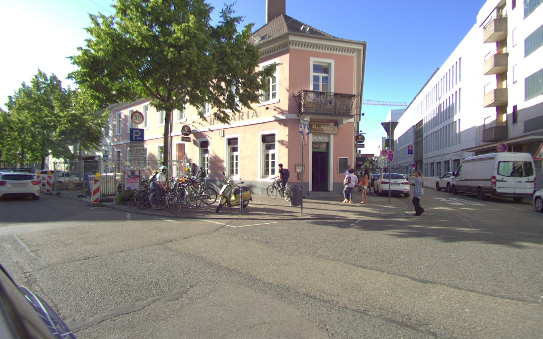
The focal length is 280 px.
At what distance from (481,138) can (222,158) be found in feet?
82.8

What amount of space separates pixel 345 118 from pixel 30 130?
119ft

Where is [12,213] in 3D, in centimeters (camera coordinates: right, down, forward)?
(-851, 146, 943)

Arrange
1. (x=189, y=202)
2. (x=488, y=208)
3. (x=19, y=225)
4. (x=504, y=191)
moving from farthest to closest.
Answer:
(x=504, y=191), (x=488, y=208), (x=189, y=202), (x=19, y=225)

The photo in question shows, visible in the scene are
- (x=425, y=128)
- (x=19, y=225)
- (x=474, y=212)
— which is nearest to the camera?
(x=19, y=225)

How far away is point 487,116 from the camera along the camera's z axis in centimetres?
2610

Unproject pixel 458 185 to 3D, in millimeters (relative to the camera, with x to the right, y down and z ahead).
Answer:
(13290, 1135, 19639)

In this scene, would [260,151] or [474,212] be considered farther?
[260,151]

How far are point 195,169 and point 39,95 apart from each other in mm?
24453

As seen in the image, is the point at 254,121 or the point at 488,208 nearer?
the point at 488,208

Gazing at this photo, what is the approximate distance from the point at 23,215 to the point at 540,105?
28018 millimetres

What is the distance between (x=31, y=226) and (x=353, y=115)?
1365cm

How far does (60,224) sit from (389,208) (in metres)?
11.8

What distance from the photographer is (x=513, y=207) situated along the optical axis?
13094 millimetres

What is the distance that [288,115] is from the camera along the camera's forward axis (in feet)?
48.7

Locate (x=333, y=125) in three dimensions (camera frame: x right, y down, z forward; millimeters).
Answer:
(3596, -2305, 15424)

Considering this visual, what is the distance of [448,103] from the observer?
119 feet

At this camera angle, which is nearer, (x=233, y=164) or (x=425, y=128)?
(x=233, y=164)

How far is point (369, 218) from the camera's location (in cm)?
981

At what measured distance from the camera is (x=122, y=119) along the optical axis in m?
29.2

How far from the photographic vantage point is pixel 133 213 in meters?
10.1

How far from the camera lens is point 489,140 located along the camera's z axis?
23.3 metres

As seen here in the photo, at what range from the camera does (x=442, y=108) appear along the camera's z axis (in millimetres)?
38811
